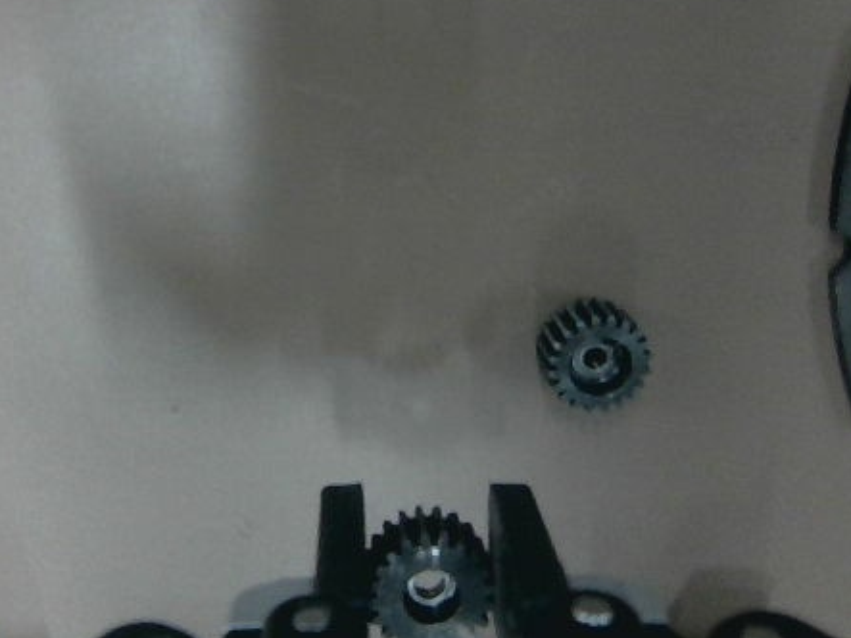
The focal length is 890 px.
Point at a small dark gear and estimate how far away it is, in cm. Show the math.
Location: (592, 352)
Edge pixels: (568, 308), (619, 403)
Span in the image = sqrt((619 - 568)^2 + (403 - 308)^2) = 108 px
Real span: about 2.3 cm
Depth = focal length * real span / span in the image = 890 * 2.3 / 108 = 19.0 cm
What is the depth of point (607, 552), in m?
0.206
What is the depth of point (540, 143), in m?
0.178
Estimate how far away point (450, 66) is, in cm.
17.3
